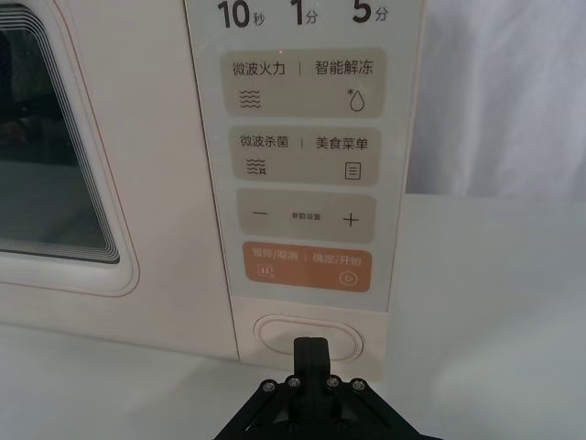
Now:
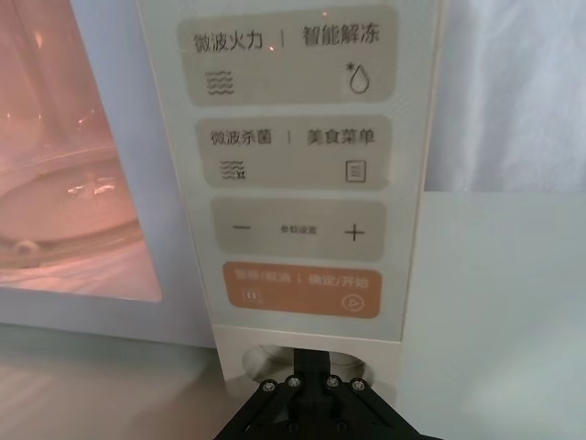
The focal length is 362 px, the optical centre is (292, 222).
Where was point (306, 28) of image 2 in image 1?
[317, 62]
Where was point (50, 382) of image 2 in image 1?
[84, 347]
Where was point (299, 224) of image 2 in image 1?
[307, 211]
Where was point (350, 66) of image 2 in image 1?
[350, 91]
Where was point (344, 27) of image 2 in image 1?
[347, 62]
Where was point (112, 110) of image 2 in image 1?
[163, 116]
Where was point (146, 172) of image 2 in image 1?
[186, 166]
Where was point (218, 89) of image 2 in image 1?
[248, 103]
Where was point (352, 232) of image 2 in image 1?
[349, 219]
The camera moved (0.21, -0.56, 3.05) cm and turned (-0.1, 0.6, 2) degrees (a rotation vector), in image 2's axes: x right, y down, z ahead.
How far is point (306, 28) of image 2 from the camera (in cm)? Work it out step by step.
Same point in image 1: (317, 62)
Lens distortion: small
Corrected for the turn = (317, 62) rotated by (0.1, -0.6, -2) degrees = (308, 61)
Disparity in y = 61 - 28 = 33 px
Pixels from centre = 61 - 222 = -161 px
Depth = (focal length * move down - pixels from centre * move ahead) / disparity = (362 * (-0.56) - (-161) * 3.05) / 33 = (-202.72 - (-491.05)) / 33 = 288.33 / 33 = 8.7 cm
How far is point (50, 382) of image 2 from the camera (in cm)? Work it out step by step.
Same point in image 1: (84, 347)
Lens distortion: small
Corrected for the turn = (84, 347) rotated by (0.1, -0.6, -2) degrees = (84, 354)
Disparity in x = 84 - 50 = 34 px
Pixels from centre = 84 - 292 = -208 px
Depth = (focal length * move right - pixels from centre * move ahead) / disparity = (362 * 0.21 - (-208) * 3.05) / 34 = (76.02 - (-634.4)) / 34 = 710.42 / 34 = 20.9 cm
